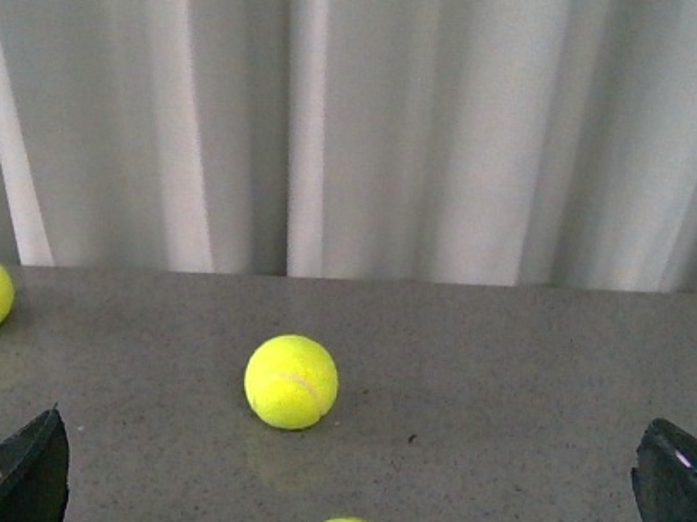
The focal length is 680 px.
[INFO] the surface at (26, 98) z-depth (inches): 23
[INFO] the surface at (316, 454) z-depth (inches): 19
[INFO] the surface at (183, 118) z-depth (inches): 24
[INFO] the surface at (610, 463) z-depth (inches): 19
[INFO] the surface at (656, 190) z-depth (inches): 26
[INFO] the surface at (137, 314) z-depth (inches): 24
